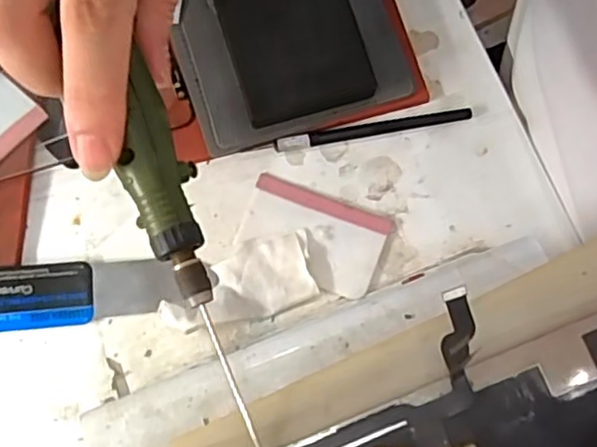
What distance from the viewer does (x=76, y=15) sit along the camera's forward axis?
18.1 cm

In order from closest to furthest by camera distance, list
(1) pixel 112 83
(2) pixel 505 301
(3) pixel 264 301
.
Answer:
(1) pixel 112 83 → (2) pixel 505 301 → (3) pixel 264 301

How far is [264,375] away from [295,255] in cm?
10.3

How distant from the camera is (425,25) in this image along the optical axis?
0.407 meters

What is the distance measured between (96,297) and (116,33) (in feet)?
0.685

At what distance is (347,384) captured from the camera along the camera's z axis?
20.8 cm

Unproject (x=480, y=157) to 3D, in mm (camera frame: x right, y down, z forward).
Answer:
(108, -39, 387)

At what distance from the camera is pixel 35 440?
34.6 centimetres

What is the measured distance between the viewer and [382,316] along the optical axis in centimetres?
28.1

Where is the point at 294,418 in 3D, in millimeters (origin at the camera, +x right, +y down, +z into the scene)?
(-1, 61, 204)

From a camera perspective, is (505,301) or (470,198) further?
(470,198)

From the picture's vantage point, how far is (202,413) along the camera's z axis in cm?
26.9

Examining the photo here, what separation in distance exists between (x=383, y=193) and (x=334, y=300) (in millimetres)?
69

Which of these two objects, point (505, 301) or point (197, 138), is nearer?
point (505, 301)

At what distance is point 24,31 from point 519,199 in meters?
0.282

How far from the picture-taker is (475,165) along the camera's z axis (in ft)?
1.267

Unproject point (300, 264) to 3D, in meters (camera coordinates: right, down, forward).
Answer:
(0.001, 0.022, 0.363)

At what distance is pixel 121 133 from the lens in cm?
19.8

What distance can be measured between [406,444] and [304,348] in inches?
3.40

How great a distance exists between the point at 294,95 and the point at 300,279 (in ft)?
0.332

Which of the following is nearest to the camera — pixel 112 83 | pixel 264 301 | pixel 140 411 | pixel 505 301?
pixel 112 83

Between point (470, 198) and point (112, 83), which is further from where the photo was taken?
point (470, 198)

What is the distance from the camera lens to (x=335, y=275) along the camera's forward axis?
1.199 feet
